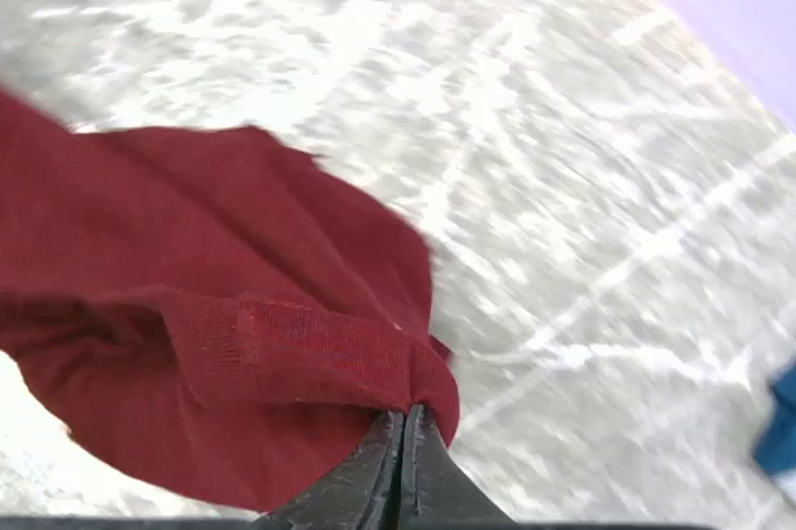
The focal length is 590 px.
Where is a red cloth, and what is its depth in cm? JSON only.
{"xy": [132, 300], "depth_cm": 32.6}
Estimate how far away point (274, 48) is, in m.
0.40
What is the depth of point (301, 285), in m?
0.36
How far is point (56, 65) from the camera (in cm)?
36.9
